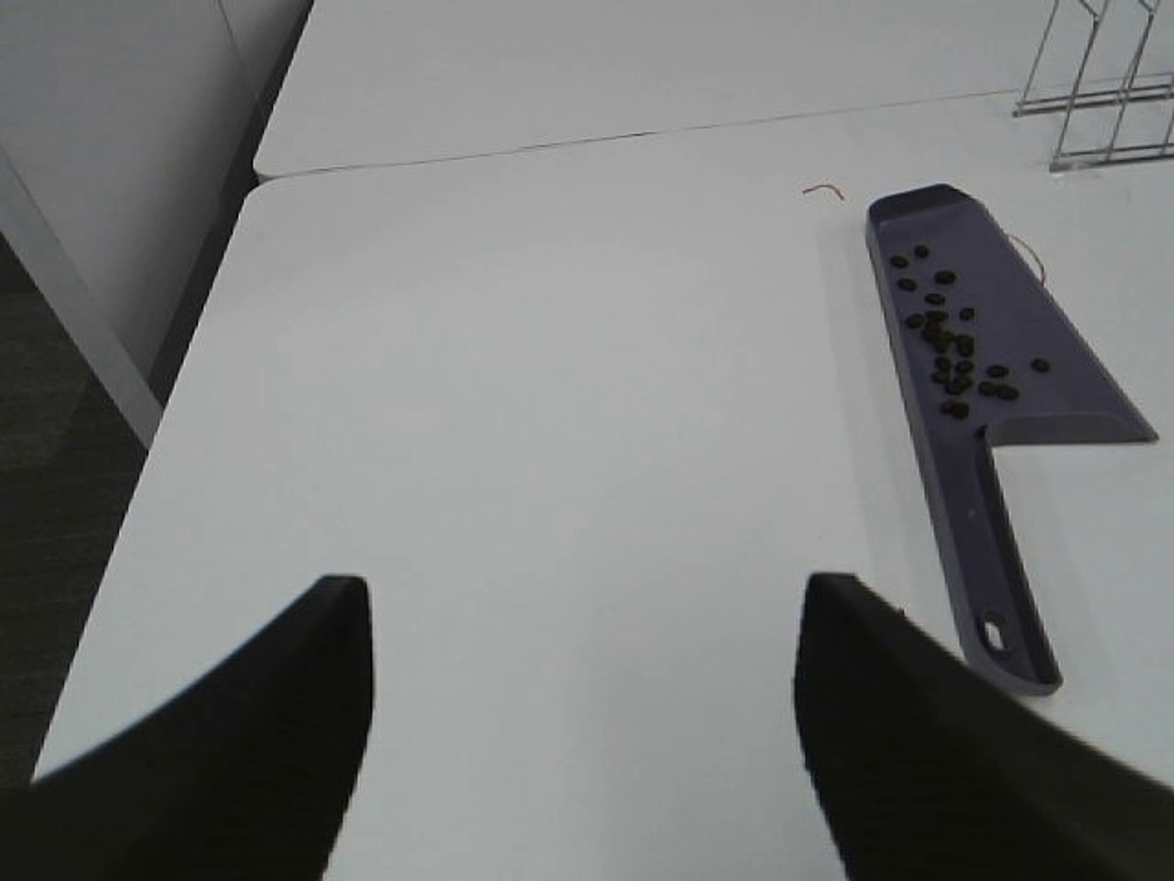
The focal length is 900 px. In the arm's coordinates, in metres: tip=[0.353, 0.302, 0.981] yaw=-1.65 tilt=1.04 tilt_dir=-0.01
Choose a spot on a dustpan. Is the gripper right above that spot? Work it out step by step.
Dustpan: at (1028, 377)
Where the gripper would land: below the image
Offset right in the image ~ 0.202 m
Offset up in the image ~ 0.248 m
Image right, in the arm's axes = (cos(yaw), sin(yaw)) = (cos(-1.65), sin(-1.65)) = (-0.079, -0.997)
Image up, in the arm's axes = (-sin(yaw), cos(yaw)) = (0.997, -0.079)
Move = offset right * image right + offset up * image up = 0.202 * (-0.079, -0.997) + 0.248 * (0.997, -0.079) = (0.231, -0.221) m
New position = tip + move = (0.353, 0.302) + (0.231, -0.221) = (0.584, 0.081) m
Distance to move = sqrt(0.231**2 + (-0.221)**2) = 0.320 m
Lined up (within 0.02 m)? 0.320 >= 0.02, so no
